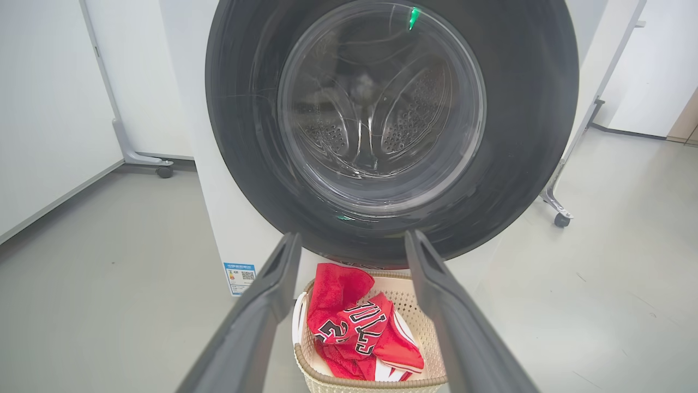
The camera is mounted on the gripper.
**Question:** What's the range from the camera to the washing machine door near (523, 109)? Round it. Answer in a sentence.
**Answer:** From the viewpoint of this photo, the washing machine door near (523, 109) is 12 inches away.

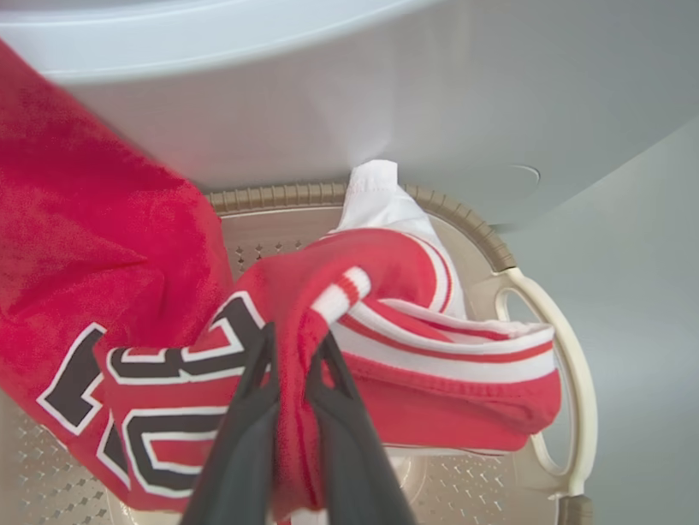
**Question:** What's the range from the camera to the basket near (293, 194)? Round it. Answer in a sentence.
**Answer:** From the viewpoint of this photo, the basket near (293, 194) is 9 inches away.

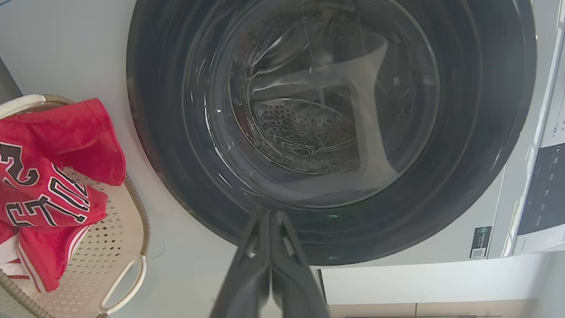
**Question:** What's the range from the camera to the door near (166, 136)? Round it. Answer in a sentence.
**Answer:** From the viewpoint of this photo, the door near (166, 136) is 14 inches away.

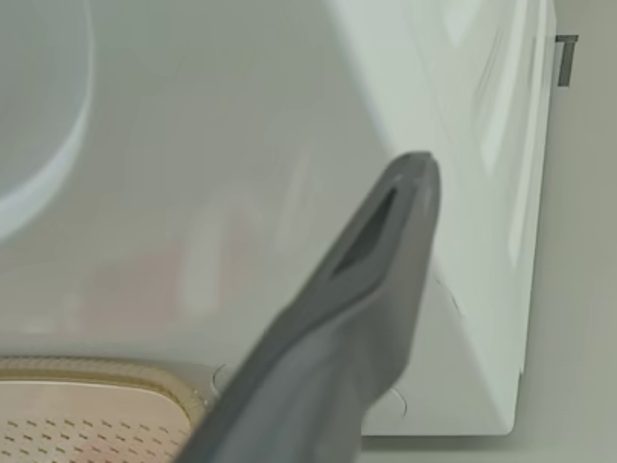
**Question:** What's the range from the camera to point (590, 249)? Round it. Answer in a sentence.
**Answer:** From the viewpoint of this photo, point (590, 249) is 22 inches away.

